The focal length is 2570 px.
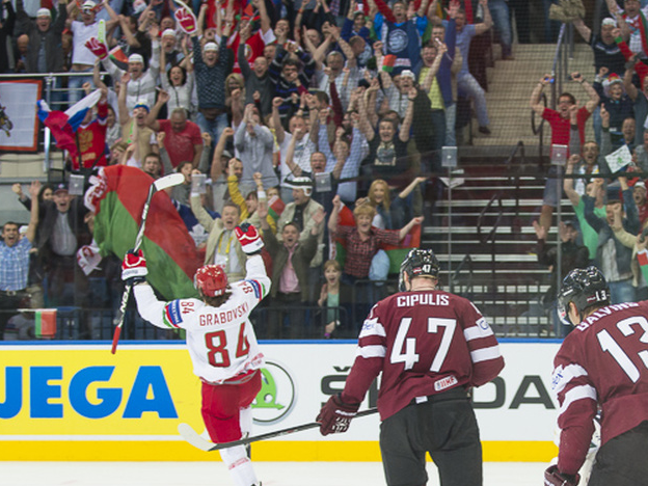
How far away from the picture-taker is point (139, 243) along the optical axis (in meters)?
19.8

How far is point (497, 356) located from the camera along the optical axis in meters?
10.1

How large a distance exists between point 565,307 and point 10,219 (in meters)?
12.4

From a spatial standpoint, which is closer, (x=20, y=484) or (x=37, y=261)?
(x=20, y=484)

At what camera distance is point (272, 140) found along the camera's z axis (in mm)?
20560

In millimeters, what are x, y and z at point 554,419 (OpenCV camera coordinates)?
(1635, 1251, 18204)

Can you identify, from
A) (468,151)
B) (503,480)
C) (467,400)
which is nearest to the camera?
(467,400)

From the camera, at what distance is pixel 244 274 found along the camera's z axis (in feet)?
63.7

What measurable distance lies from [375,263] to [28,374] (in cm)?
282

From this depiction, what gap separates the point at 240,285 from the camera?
45.0ft

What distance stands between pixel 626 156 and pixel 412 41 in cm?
407

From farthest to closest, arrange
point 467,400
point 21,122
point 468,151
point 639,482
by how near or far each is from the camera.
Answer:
1. point 21,122
2. point 468,151
3. point 467,400
4. point 639,482

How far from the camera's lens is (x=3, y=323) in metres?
19.6

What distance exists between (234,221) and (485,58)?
4028 millimetres

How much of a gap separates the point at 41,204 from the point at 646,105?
474 centimetres

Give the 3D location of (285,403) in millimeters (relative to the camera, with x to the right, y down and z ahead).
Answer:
(-285, 1172, 18773)

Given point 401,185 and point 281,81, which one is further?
point 281,81

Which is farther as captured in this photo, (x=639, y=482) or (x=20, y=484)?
(x=20, y=484)

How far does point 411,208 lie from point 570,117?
2.28 meters

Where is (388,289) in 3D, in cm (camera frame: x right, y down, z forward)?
(46, 33, 1831)

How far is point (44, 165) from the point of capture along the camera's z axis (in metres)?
23.0

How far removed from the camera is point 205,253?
64.2 ft

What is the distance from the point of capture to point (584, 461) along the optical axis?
7.67 m
